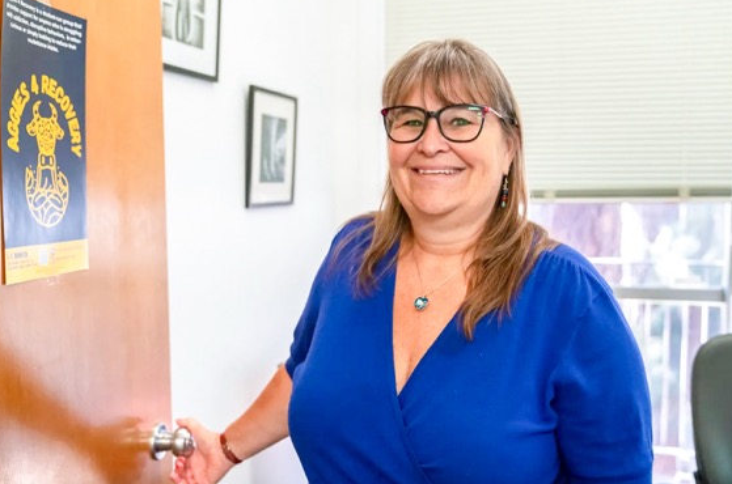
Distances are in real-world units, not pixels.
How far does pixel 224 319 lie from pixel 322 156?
0.89 meters

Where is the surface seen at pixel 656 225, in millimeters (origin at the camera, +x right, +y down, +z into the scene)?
(1103, -62, 2757)

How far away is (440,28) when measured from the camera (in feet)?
9.27

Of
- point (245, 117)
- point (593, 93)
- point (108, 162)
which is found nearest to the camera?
point (108, 162)

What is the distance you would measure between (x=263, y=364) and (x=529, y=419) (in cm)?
107

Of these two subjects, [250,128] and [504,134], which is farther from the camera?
[250,128]

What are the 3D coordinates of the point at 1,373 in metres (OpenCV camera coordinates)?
(-0.40, 0.14, 0.81)

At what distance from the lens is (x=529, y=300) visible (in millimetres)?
1178

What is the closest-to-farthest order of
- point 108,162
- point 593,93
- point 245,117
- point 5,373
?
point 5,373 → point 108,162 → point 245,117 → point 593,93

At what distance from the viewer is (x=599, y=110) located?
268cm

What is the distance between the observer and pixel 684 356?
2806 millimetres

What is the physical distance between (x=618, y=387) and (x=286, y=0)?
1.51m

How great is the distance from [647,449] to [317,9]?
1771 mm

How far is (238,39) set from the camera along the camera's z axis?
1830 millimetres

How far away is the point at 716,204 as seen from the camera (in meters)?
2.71

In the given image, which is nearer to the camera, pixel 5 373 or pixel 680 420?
pixel 5 373

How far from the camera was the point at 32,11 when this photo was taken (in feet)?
2.74

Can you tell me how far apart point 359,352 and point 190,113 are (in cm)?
68

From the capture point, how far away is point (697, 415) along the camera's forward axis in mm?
1824

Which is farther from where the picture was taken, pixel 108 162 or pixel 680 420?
pixel 680 420

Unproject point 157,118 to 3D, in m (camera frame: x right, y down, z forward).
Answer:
(-0.33, -0.19, 1.16)

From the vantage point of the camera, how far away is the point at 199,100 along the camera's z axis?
63.7 inches

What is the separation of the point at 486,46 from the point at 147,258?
1.98 meters
